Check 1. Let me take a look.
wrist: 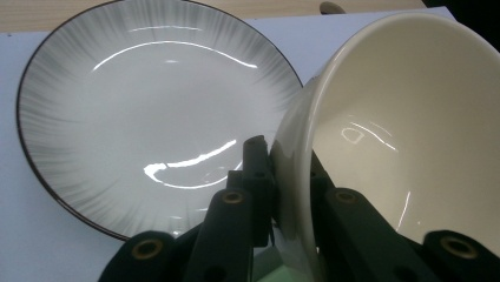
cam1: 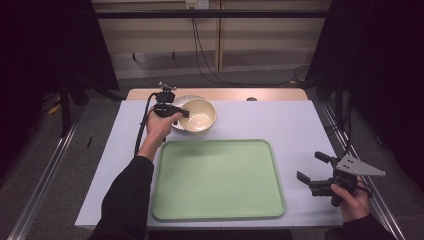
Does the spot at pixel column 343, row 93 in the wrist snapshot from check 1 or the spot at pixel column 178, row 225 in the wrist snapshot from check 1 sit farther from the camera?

The spot at pixel column 178, row 225 in the wrist snapshot from check 1 is further away.

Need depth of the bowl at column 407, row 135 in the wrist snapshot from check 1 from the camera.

Close to 13.3cm.

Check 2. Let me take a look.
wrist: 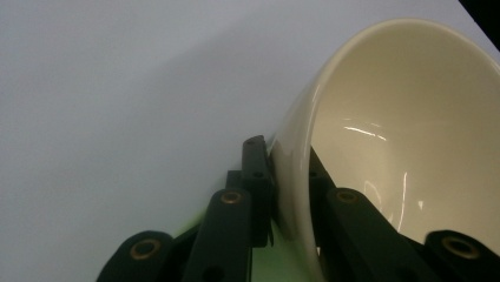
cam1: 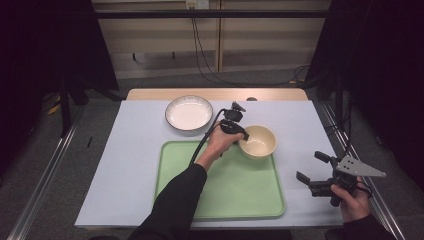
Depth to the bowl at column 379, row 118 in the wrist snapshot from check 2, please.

Close to 13.1cm.

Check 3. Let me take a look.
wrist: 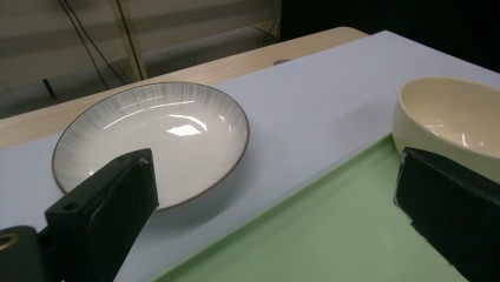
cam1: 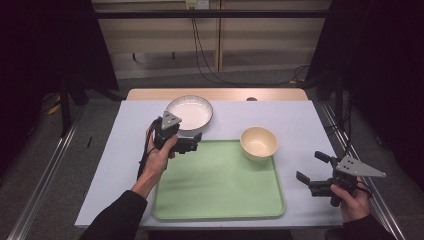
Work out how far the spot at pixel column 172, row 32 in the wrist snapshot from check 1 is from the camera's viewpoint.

The spot at pixel column 172, row 32 in the wrist snapshot from check 1 sits about 20.1cm away.

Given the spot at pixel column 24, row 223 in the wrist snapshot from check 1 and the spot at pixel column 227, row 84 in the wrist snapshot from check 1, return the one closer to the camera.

The spot at pixel column 24, row 223 in the wrist snapshot from check 1, by the look of it.

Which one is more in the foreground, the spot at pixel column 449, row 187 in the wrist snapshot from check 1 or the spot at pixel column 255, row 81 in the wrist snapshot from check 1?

Looks like the spot at pixel column 449, row 187 in the wrist snapshot from check 1.

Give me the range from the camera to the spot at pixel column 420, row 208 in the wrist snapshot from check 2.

Roughly 13.1cm from the viewpoint.

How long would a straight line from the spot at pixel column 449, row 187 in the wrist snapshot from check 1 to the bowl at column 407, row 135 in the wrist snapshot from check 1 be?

~3.2cm

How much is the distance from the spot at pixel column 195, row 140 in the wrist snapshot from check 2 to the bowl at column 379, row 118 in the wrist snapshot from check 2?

Estimated: 9.4cm.

